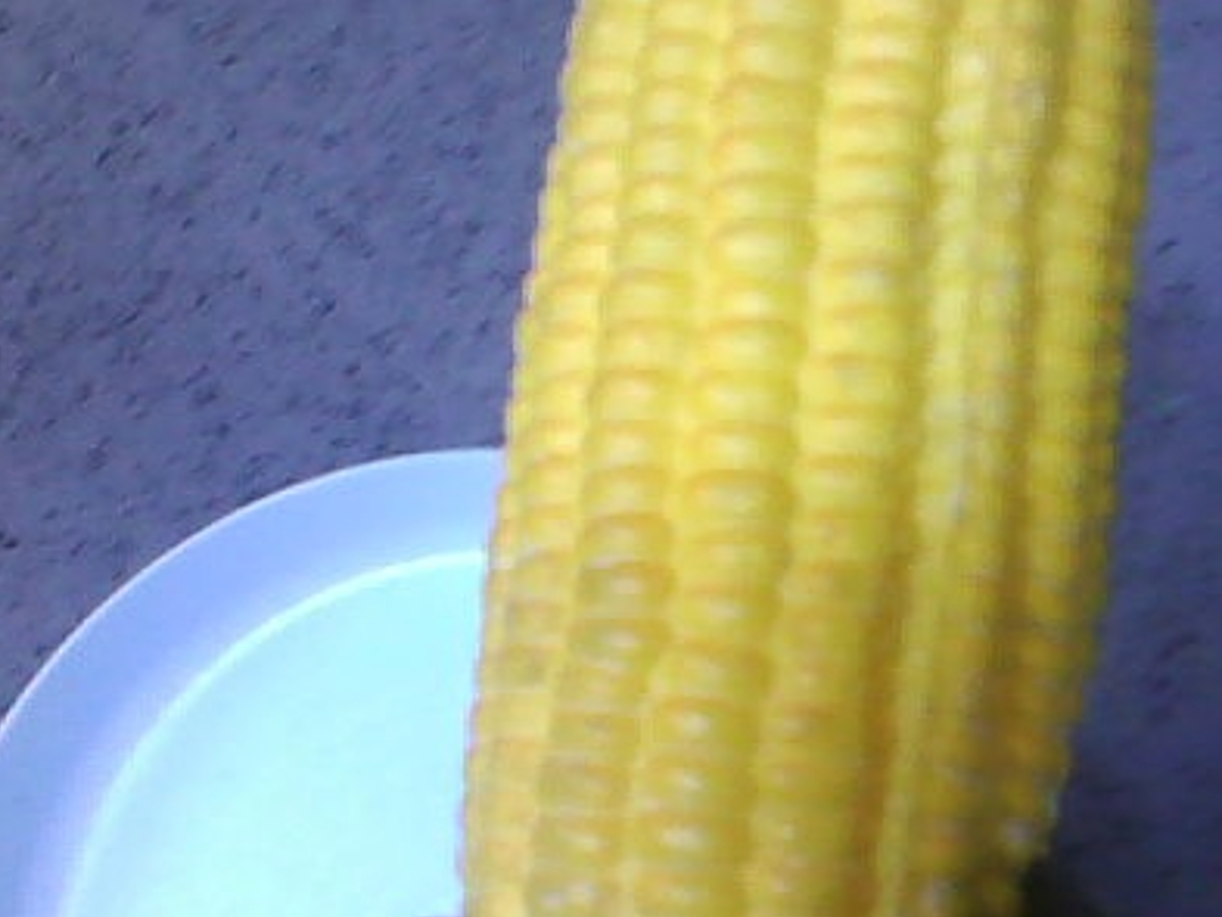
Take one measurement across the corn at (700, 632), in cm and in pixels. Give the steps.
Actual span: about 4.0 cm
Edge pixels: (487, 610), (1090, 673)
Span in the image = sqrt((1090 - 487)^2 + (673 - 610)^2) = 606 px
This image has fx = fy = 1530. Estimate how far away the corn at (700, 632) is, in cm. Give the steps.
Distance = focal length * actual span / span in the image = 1530 * 4.0 / 606 = 10.1 cm
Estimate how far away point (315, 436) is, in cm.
30.1
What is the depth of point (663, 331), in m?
0.098
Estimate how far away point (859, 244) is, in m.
0.097
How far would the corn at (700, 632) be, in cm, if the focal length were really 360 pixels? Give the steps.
Distance = focal length * actual span / span in the image = 360 * 4.0 / 606 = 2.4 cm
